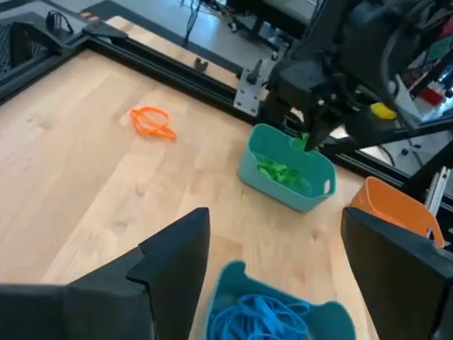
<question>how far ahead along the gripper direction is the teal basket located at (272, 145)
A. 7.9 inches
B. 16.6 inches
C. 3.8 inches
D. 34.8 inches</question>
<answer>B</answer>
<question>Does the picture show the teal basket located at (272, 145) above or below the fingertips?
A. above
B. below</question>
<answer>A</answer>
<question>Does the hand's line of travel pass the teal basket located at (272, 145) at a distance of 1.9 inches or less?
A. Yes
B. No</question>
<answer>B</answer>
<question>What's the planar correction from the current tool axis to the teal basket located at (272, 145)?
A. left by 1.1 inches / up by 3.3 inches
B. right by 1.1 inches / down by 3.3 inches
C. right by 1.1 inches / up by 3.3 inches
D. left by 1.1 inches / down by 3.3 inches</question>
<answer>B</answer>
